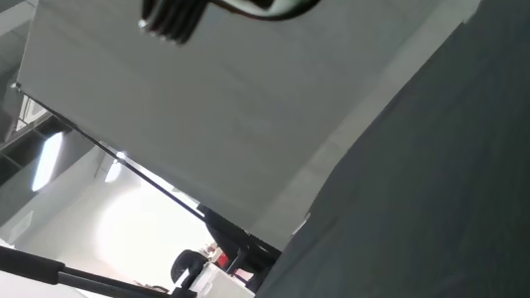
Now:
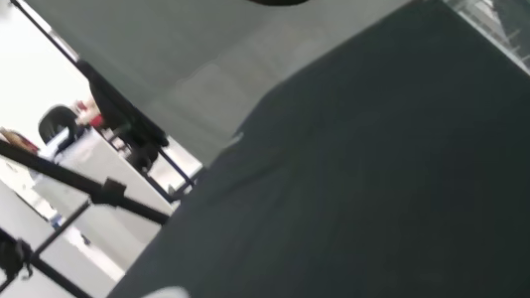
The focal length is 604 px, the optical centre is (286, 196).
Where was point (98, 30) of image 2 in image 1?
[194, 166]
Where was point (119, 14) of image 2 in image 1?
[209, 147]
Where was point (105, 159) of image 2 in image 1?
[227, 289]
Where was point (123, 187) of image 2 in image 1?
[195, 294]
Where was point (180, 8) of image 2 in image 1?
[261, 126]
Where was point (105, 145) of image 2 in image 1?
[224, 276]
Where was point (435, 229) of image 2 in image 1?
[464, 220]
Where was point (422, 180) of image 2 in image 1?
[454, 175]
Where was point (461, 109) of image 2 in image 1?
[495, 88]
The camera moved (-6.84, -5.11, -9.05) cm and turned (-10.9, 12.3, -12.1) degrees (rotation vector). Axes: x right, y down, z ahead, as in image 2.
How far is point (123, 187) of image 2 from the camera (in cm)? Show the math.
Match in image 1: (195, 294)
Lens distortion: small
With the camera's turn undone = (195, 294) rotated by (10.9, -12.3, 12.1) degrees = (50, 145)
Shift in x = 50 - 123 = -73 px
Pixels from centre = 50 - 286 = -236 px
Depth = (focal length * move right - pixels from centre * move ahead) / shift = (604 * (-6.84) - (-236) * (-9.05)) / (-73) = (-4131.36 - 2135.8) / (-73) = -6267.16 / (-73) = 85.9 cm
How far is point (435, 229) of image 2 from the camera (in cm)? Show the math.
Match in image 1: (464, 220)
Lens distortion: small
With the camera's turn undone = (464, 220) rotated by (10.9, -12.3, 12.1) degrees = (334, 128)
Shift in x = 334 - 435 = -101 px
Pixels from centre = 334 - 286 = 48 px
Depth = (focal length * move right - pixels from centre * move ahead) / shift = (604 * (-6.84) - 48 * (-9.05)) / (-101) = (-4131.36 - (-434.4)) / (-101) = -3696.96 / (-101) = 36.6 cm
